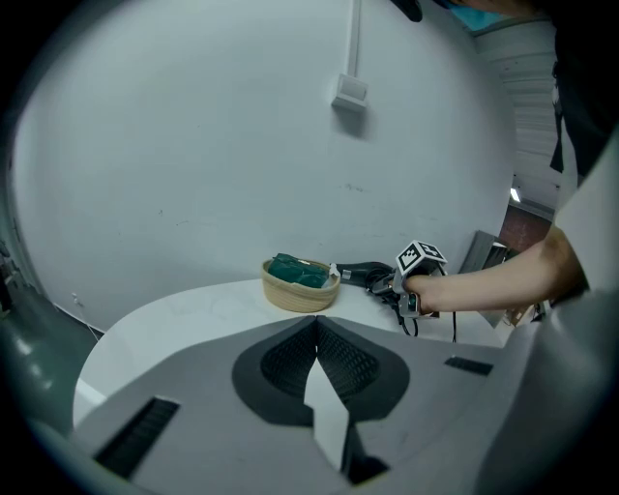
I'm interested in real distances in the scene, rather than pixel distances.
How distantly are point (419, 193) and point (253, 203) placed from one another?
1.946 ft

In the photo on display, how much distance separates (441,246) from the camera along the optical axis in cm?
63.2

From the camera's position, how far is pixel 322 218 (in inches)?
17.13

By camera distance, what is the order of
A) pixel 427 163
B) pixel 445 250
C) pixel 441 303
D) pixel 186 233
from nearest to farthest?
pixel 441 303
pixel 186 233
pixel 427 163
pixel 445 250

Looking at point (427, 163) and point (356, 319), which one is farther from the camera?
point (427, 163)

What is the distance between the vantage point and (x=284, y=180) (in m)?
0.369

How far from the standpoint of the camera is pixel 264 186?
363 millimetres

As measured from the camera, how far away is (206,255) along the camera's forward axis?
39.6cm

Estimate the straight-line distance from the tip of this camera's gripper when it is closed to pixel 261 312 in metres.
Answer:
0.293

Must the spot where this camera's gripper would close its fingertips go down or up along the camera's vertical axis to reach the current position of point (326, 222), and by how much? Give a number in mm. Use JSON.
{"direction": "up", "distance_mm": 125}

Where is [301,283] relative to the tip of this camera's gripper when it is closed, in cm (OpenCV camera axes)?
(-3.3, 4.2, 25.1)

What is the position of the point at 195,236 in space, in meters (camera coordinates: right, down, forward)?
(-0.341, -0.028, 0.366)

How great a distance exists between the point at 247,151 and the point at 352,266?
0.462 m

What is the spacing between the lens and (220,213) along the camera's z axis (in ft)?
1.184

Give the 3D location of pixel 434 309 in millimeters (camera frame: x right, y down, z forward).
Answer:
(254, 132, 234)

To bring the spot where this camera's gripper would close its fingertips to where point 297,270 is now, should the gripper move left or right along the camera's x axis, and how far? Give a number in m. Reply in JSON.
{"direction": "left", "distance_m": 0.044}

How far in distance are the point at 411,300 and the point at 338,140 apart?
442mm

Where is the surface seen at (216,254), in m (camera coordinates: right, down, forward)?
(-0.292, 0.027, 0.402)

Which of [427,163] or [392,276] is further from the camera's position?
[427,163]

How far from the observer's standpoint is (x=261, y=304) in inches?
14.50

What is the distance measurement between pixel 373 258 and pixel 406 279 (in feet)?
0.847

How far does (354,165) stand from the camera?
15.40 inches

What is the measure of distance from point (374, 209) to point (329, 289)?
0.308 m

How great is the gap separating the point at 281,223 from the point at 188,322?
358mm

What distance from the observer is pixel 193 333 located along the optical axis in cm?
24.7

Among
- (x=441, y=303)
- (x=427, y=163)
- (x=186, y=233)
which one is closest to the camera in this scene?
(x=441, y=303)

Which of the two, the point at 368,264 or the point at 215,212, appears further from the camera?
the point at 368,264
